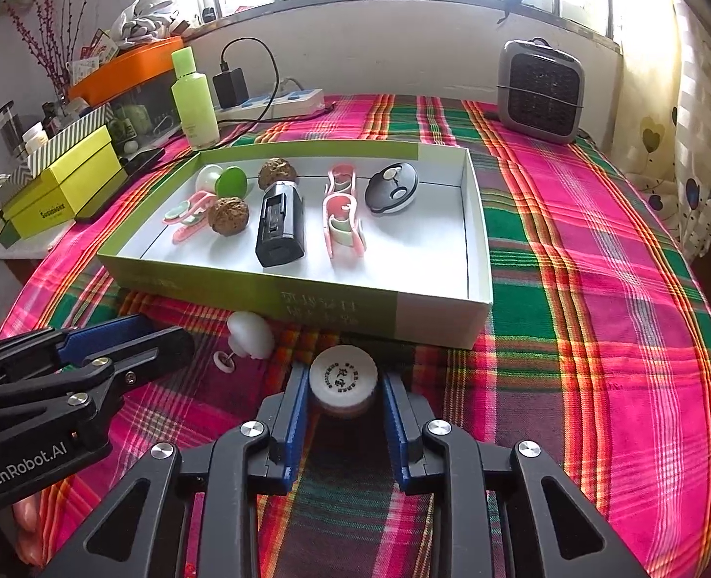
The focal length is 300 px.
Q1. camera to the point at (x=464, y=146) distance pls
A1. approx. 278 millimeters

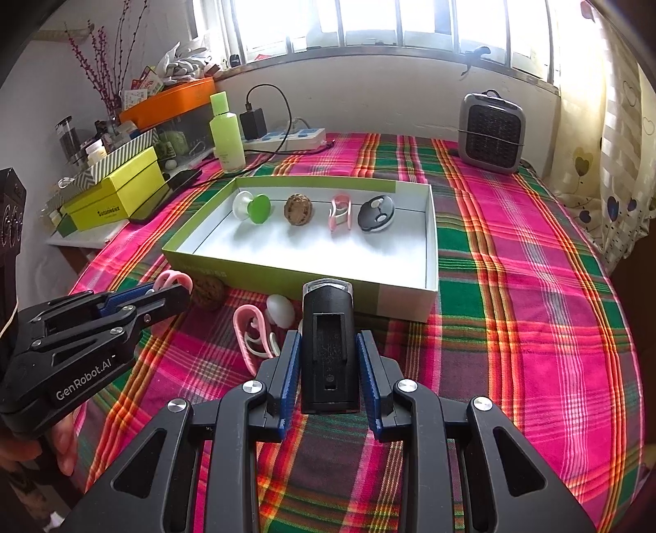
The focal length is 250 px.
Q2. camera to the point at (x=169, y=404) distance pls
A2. approx. 63 millimeters

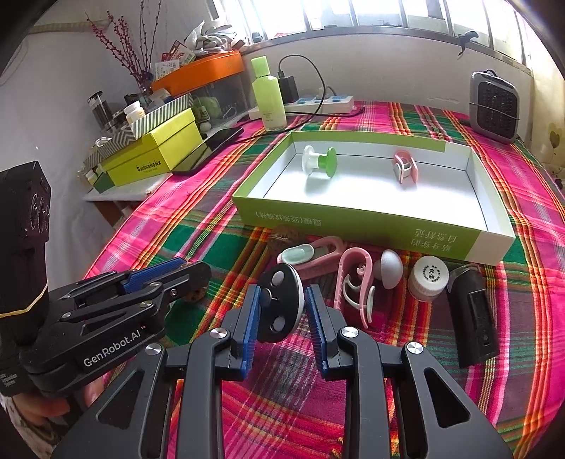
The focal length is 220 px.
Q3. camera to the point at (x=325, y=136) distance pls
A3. approx. 254 millimeters

